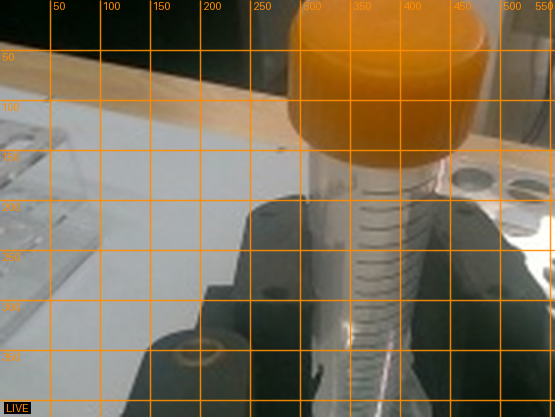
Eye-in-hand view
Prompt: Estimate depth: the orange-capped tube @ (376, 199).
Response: 0.073 metres

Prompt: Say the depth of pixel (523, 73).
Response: 1.512 metres

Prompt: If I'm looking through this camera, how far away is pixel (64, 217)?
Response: 0.340 metres

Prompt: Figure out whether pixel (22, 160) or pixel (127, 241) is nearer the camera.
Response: Pixel (22, 160)

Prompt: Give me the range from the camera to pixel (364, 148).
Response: 0.066 metres

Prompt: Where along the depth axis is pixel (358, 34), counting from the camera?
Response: 0.064 metres

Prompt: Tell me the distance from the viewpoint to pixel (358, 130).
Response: 0.064 metres

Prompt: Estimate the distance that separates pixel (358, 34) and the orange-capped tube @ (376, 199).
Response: 0.018 metres

